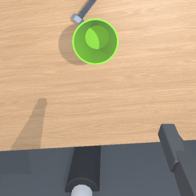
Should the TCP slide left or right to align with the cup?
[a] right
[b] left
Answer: [a] right
